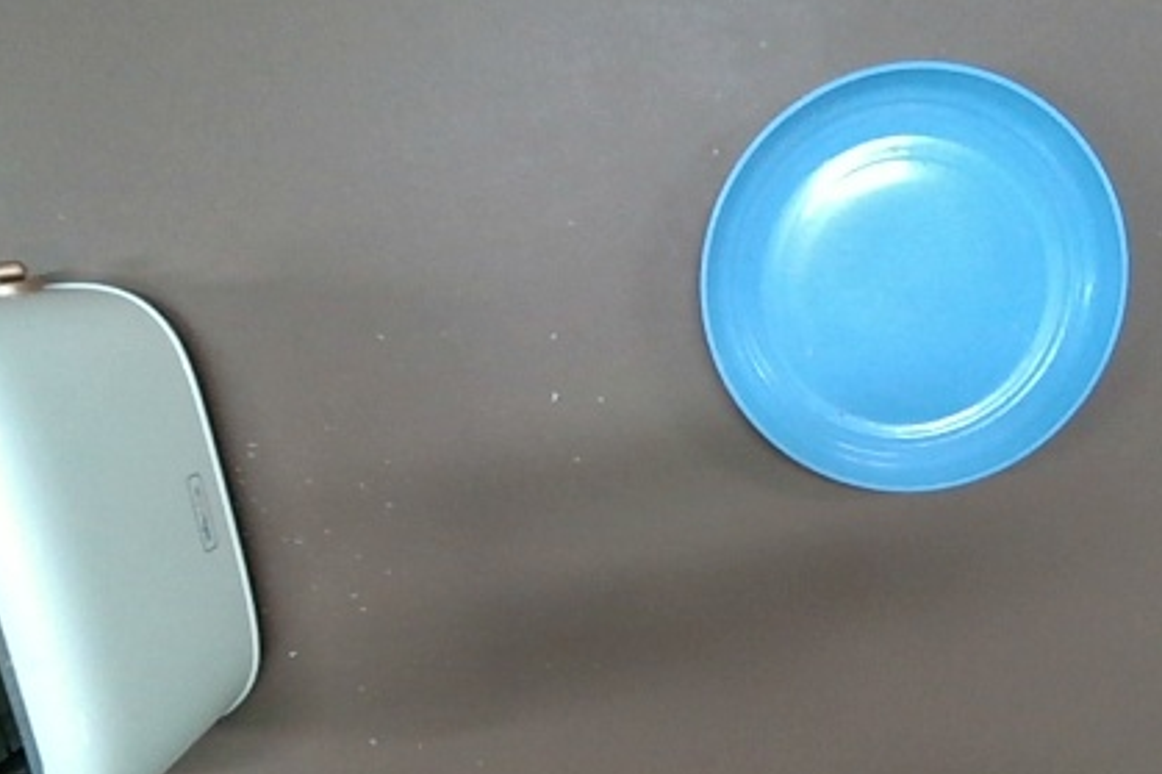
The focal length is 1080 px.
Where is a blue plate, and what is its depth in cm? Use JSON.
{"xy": [913, 270], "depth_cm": 51.4}
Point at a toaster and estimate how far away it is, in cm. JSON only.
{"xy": [1, 439], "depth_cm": 38.6}
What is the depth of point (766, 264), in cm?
51.2
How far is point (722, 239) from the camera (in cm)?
50.3
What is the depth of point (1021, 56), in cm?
50.1
